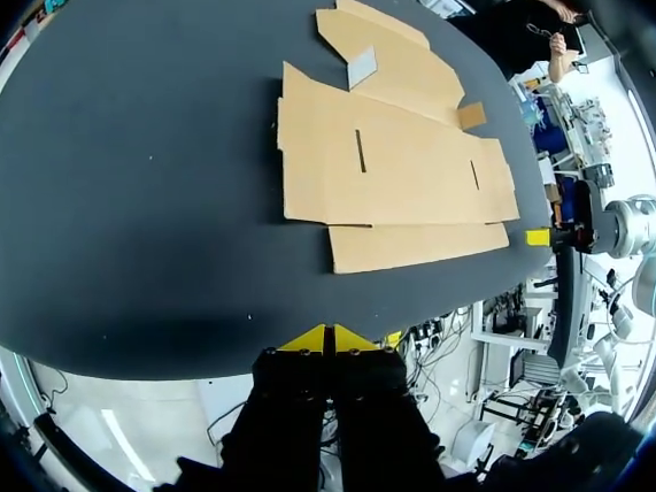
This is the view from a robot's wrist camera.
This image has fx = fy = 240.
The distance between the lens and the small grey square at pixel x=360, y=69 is 7.6 in.
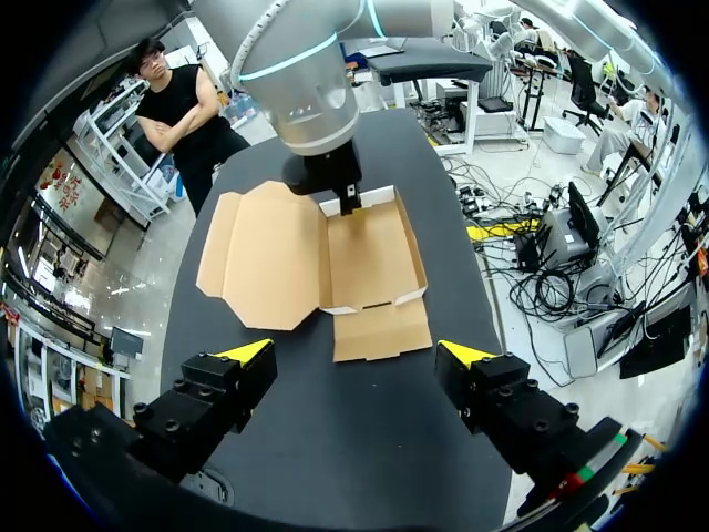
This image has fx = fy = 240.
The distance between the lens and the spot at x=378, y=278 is 14.3 in.
